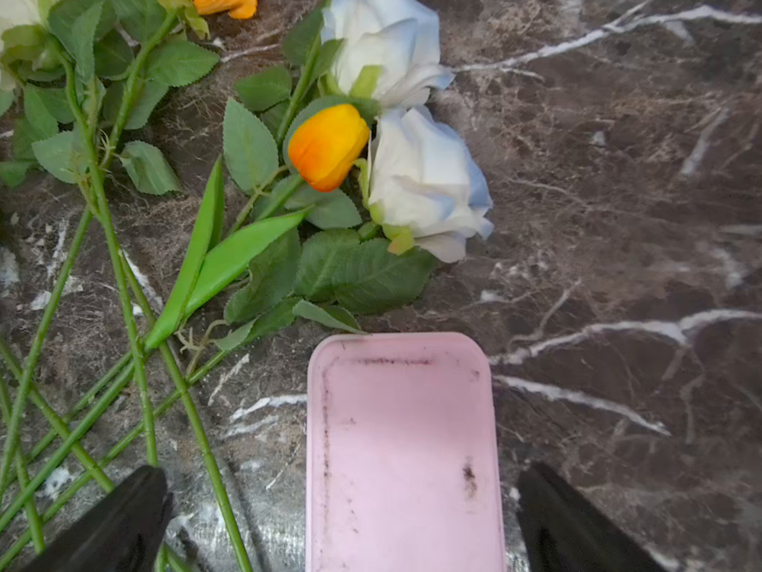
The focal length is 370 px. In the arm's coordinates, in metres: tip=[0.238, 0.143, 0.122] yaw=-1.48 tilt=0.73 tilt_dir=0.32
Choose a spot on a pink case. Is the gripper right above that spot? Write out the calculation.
Pink case: at (405, 459)
Spot straight below the gripper: (374, 435)
Offset right in the image ≈ 0.014 m
Offset up in the image ≈ -0.010 m
Image right, in the arm's axes = (cos(yaw), sin(yaw)) = (cos(-1.48), sin(-1.48)) = (0.091, -0.996)
Image up, in the arm's axes = (-sin(yaw), cos(yaw)) = (0.996, 0.091)
Move = offset right · image right + offset up · image up = 0.014 · (0.091, -0.996) + (-0.010) · (0.996, 0.091) = (-0.009, -0.015) m
Target = tip + move = (0.238, 0.143) + (-0.009, -0.015) = (0.229, 0.128) m
Length of the move = √((-0.009)² + (-0.015)²) = 0.017 m
Lined up (within 0.02 m)? 0.017 < 0.02, so yes
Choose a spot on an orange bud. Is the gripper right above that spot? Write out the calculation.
Orange bud: at (327, 144)
Spot straight below the gripper: (374, 435)
Offset right in the image ≈ -0.020 m
Offset up in the image ≈ 0.136 m
Image right, in the arm's axes = (cos(yaw), sin(yaw)) = (cos(-1.48), sin(-1.48)) = (0.091, -0.996)
Image up, in the arm's axes = (-sin(yaw), cos(yaw)) = (0.996, 0.091)
Move = offset right · image right + offset up · image up = -0.020 · (0.091, -0.996) + 0.136 · (0.996, 0.091) = (0.134, 0.032) m
Target = tip + move = (0.238, 0.143) + (0.134, 0.032) = (0.372, 0.175) m
Length of the move = √(0.134² + 0.032²) = 0.138 m
Lined up (within 0.02 m)? 0.138 ≥ 0.02, so no
